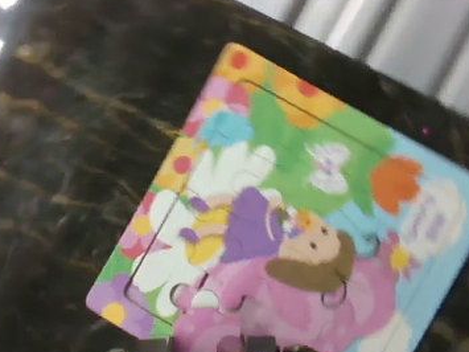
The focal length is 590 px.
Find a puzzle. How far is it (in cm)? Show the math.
Pixel: (305, 228)
Edge pixels: (156, 175), (427, 326)
Size in the image = sqrt((427 - 156)^2 + (326 - 175)^2) = 310 px
True size ≈ 15.0 cm
Distance = focal length * true size / size in the image = 590 * 15.0 / 310 = 28.5 cm
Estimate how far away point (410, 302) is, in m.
0.289
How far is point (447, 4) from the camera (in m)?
0.301
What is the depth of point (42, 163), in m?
0.294
